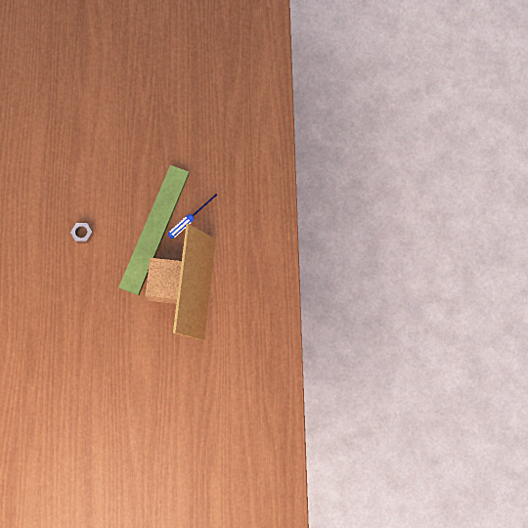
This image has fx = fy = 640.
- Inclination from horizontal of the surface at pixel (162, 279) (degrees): 0
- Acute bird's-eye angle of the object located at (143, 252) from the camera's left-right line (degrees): 70
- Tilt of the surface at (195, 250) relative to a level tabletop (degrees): 62
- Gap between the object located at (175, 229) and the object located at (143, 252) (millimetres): 6
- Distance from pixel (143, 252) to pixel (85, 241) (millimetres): 100
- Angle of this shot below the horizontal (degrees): 78
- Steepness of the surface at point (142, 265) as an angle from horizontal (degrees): 1
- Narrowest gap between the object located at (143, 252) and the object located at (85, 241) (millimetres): 79
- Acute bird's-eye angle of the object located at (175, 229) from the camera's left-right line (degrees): 44
